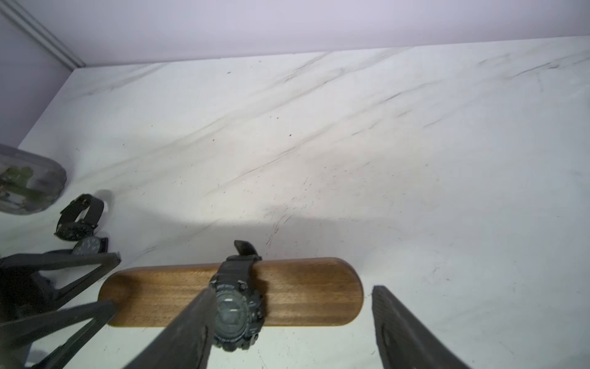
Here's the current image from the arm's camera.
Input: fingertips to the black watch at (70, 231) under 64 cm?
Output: yes
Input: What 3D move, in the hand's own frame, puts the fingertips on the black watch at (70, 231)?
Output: left 34.3 cm, down 12.1 cm, forward 18.7 cm
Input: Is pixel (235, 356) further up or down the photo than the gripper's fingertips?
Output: down
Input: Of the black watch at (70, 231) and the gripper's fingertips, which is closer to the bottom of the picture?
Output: the gripper's fingertips
